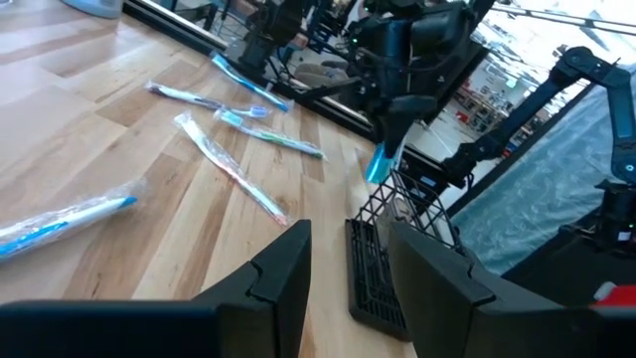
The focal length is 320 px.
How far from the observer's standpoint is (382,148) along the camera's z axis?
0.54 metres

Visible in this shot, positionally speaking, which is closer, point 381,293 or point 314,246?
point 381,293

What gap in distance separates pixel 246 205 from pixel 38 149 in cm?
19.6

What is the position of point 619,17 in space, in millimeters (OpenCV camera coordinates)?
(3033, -1661, 3237)

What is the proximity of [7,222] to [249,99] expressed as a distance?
0.43 meters

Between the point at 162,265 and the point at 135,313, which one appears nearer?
the point at 135,313

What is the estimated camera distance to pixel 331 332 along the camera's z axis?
291 mm

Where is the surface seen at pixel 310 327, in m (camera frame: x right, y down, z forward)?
(-0.009, 0.130, 0.284)

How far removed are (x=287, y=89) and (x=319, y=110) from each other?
8.6 centimetres

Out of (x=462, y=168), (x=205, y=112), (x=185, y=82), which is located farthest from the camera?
(x=462, y=168)

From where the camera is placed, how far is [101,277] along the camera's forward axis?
22.9cm

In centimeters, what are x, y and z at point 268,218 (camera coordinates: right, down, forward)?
(-5.9, 4.2, 37.0)

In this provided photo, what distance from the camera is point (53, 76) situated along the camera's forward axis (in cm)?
37.1

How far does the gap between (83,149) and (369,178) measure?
40.0 centimetres

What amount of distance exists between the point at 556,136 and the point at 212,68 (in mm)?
1768

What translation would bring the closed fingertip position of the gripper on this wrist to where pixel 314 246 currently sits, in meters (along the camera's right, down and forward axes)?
(-0.017, 0.056, 0.264)

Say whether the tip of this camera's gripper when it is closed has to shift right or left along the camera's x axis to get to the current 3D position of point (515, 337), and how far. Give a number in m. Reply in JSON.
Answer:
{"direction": "right", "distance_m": 0.019}

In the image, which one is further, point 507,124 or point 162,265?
point 507,124

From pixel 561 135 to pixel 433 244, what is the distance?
1.98 m

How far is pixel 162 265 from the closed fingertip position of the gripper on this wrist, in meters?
0.21

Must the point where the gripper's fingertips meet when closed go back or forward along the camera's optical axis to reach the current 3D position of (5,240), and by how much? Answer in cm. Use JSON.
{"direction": "forward", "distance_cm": 10.2}

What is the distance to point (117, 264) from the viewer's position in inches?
9.52

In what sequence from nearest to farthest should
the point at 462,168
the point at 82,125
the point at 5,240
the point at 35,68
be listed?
the point at 5,240
the point at 82,125
the point at 35,68
the point at 462,168

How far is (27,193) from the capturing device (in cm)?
24.9

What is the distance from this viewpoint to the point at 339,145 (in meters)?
0.65

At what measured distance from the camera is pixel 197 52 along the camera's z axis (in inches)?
25.90

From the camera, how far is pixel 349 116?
767 mm
